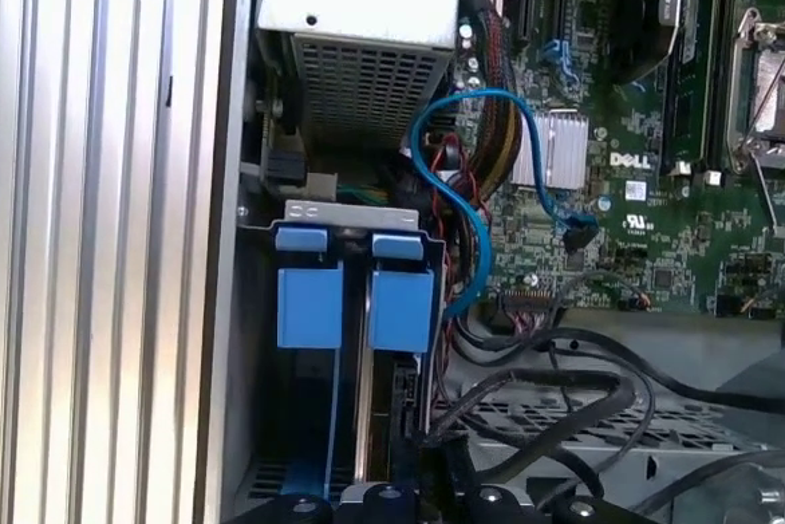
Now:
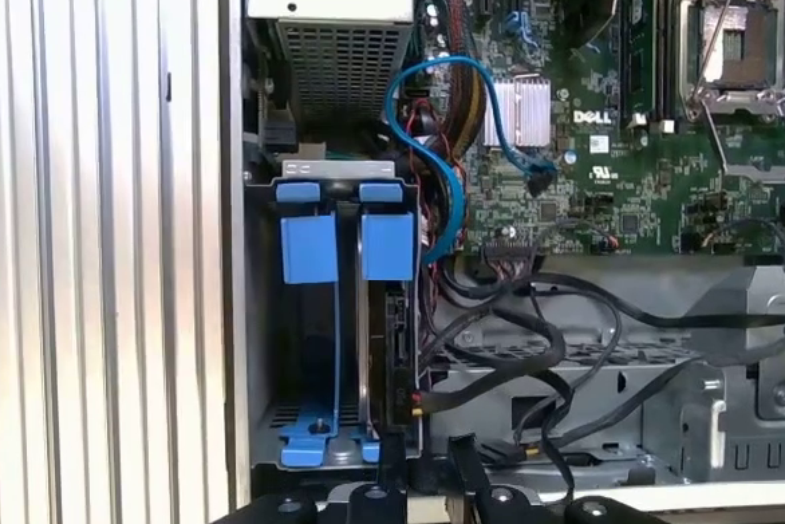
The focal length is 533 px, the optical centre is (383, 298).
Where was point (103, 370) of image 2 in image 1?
[71, 398]
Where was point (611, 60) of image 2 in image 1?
[655, 101]
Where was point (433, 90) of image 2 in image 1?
[459, 118]
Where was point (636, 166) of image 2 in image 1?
[674, 218]
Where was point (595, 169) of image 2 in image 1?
[629, 218]
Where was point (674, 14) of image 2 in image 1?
[728, 55]
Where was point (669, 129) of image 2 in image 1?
[714, 181]
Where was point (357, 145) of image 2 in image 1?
[371, 175]
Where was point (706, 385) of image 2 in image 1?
[763, 496]
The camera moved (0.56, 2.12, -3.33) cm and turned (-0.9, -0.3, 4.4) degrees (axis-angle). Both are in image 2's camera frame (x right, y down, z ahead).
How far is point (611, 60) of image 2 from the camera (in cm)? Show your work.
In image 1: (655, 101)
Lens distortion: small
With the camera's turn undone = (655, 101) rotated by (0.9, 0.3, -4.4) degrees = (644, 70)
Parallax in x = 644 - 611 = 33 px
Pixels from centre = 644 - 383 = 261 px
Depth = (focal length * move right - pixels from centre * move ahead) / parallax = (533 * 0.56 - 261 * (-3.33)) / 33 = (298.48 - (-869.13)) / 33 = 1167.61 / 33 = 35.4 cm
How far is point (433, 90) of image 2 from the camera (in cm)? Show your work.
In image 1: (459, 118)
Lens distortion: small
With the camera's turn undone = (459, 118) rotated by (0.9, 0.3, -4.4) degrees = (448, 103)
Parallax in x = 448 - 433 = 15 px
Pixels from centre = 448 - 383 = 65 px
Depth = (focal length * move right - pixels from centre * move ahead) / parallax = (533 * 0.56 - 65 * (-3.33)) / 15 = (298.48 - (-216.45)) / 15 = 514.93 / 15 = 34.3 cm
